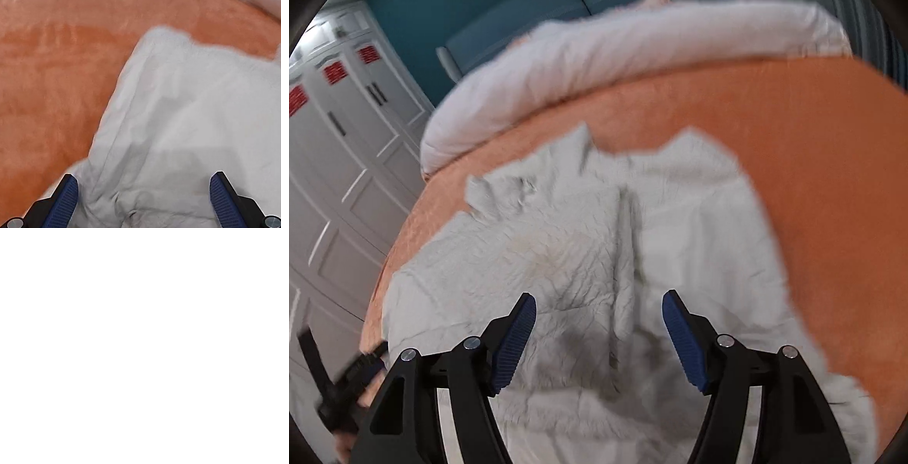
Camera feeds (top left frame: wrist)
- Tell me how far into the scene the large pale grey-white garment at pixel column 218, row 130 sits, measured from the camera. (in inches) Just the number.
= 5.8
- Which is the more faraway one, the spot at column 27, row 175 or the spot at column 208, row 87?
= spot at column 208, row 87
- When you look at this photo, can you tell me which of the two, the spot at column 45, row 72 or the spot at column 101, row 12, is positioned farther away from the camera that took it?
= spot at column 101, row 12
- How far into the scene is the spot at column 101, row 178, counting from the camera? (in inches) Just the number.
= 5.0
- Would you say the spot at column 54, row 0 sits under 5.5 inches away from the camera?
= No
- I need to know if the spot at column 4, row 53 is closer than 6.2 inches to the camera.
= No
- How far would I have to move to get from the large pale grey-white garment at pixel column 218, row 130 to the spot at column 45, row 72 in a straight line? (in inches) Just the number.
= 6.2
